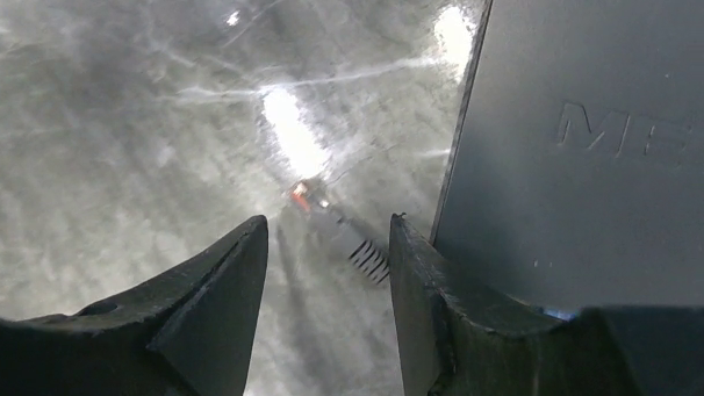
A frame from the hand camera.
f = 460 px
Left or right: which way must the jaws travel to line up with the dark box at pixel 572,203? right
